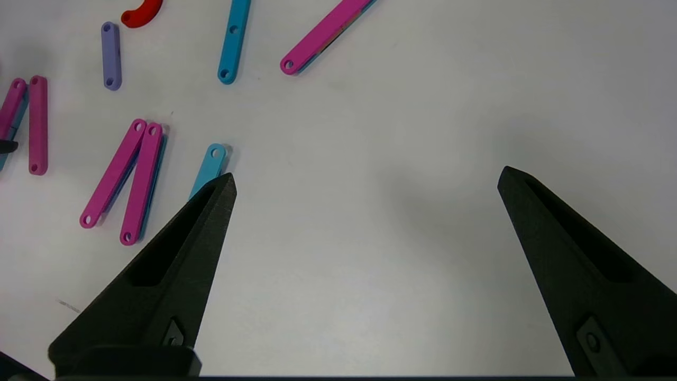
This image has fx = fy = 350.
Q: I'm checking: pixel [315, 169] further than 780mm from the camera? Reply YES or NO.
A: NO
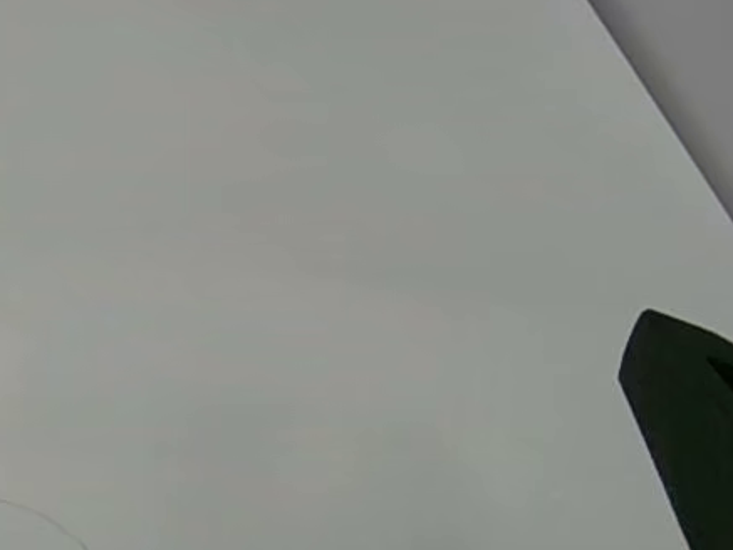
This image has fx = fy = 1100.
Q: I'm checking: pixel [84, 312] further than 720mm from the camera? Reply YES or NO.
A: NO
